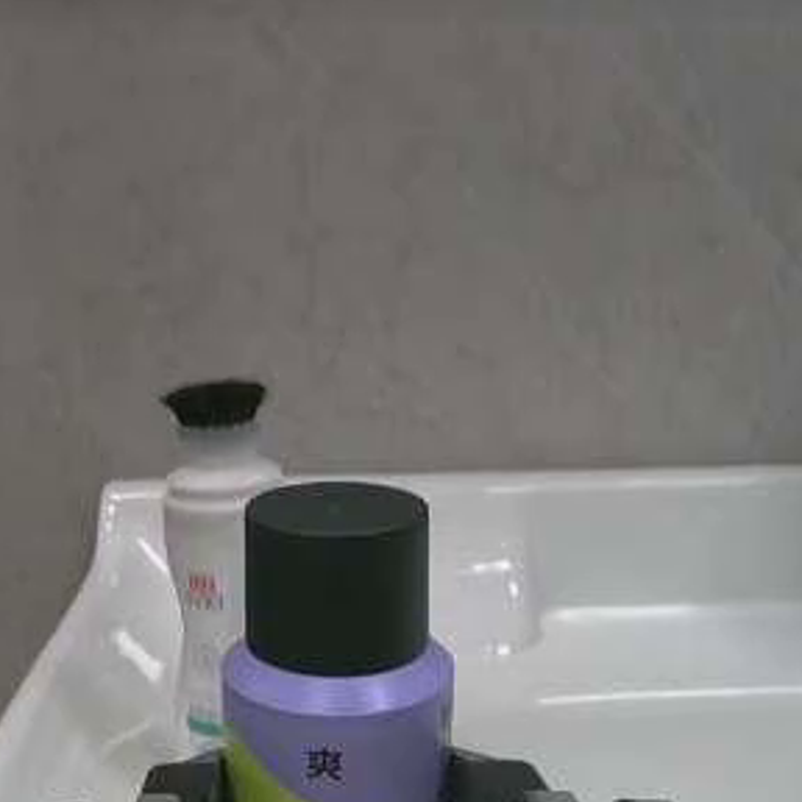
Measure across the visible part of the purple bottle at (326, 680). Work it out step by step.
Real span ≈ 4.1 cm
Opposite edges: (224, 680), (452, 680)
Apparent span = 452 - 224 = 228 px
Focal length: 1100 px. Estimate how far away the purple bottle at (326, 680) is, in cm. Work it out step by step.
Depth = focal length × real span / apparent span = 1100 × 4.1 / 228 = 19.8 cm
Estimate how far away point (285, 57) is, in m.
0.514
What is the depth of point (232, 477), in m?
0.331
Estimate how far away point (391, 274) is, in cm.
54.1
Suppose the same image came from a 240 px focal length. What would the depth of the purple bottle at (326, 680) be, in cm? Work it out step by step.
Depth = focal length × real span / apparent span = 240 × 4.1 / 228 = 4.3 cm
